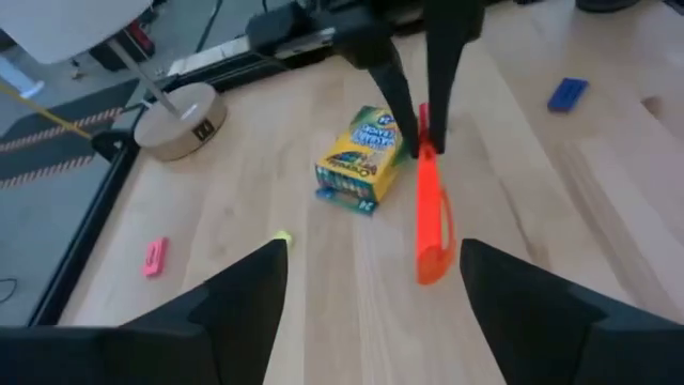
[INFO] the green-yellow crayon box at x=361, y=158 to the spot at x=603, y=217 dist: 0.207 meters
[INFO] true distance the spot at x=162, y=213 to the spot at x=585, y=202: 0.454 meters
[INFO] the green-yellow crayon box at x=361, y=158 distance from viewpoint: 0.347 meters
[INFO] the spot at x=603, y=217 observed depth: 0.264 meters
[INFO] camera range to the spot at x=408, y=348: 0.253 meters
[INFO] z offset the spot at x=652, y=285 from the spot at x=253, y=46: 0.030 meters
[INFO] the spot at x=585, y=202 depth value: 0.275 meters
[INFO] depth offset the spot at x=162, y=213 relative to the spot at x=603, y=186: 0.160 meters
